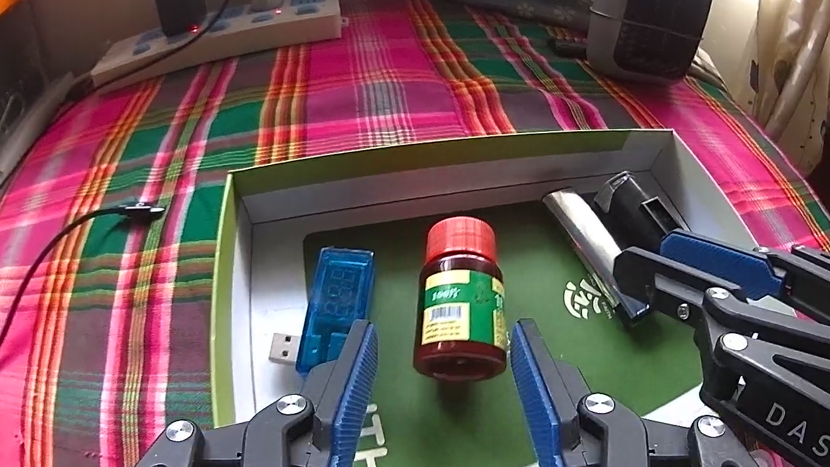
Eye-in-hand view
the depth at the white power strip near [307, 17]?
284 mm
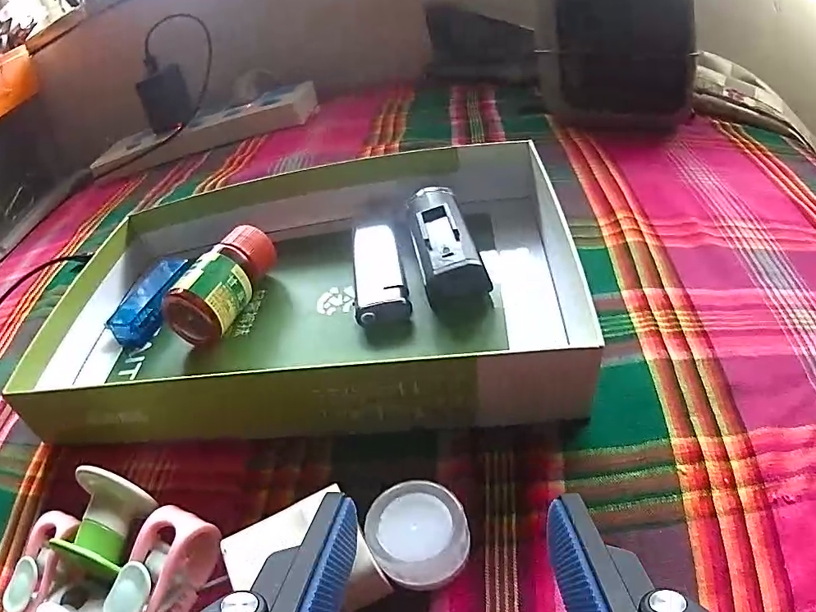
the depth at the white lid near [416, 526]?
130 mm
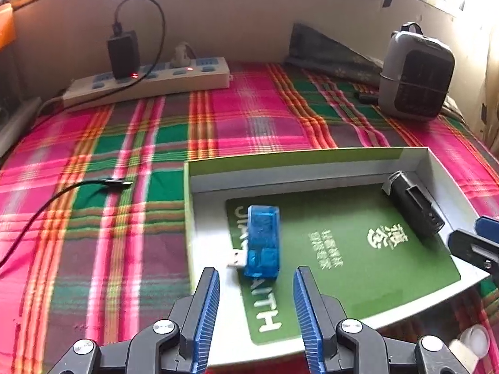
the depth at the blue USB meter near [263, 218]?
192 mm
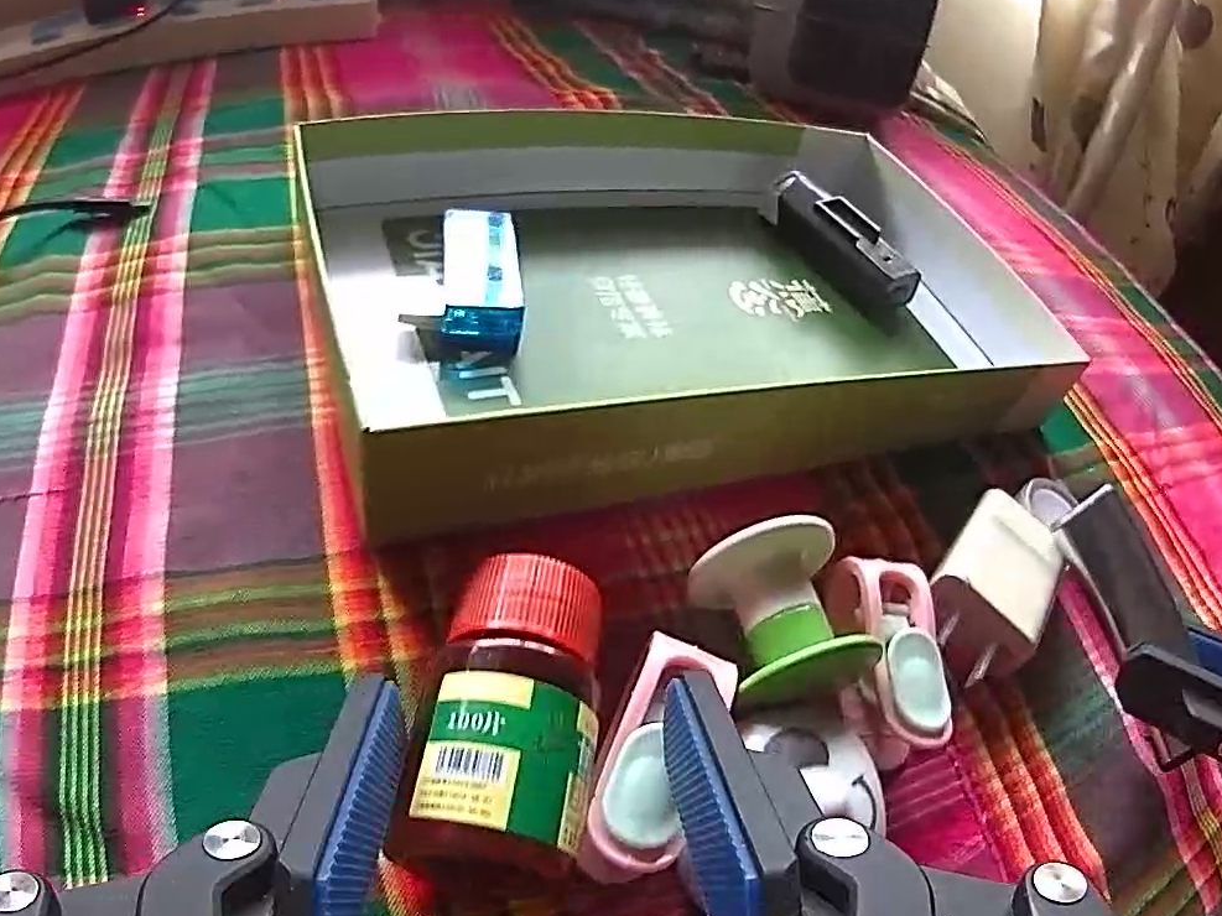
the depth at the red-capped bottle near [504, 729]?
113 mm
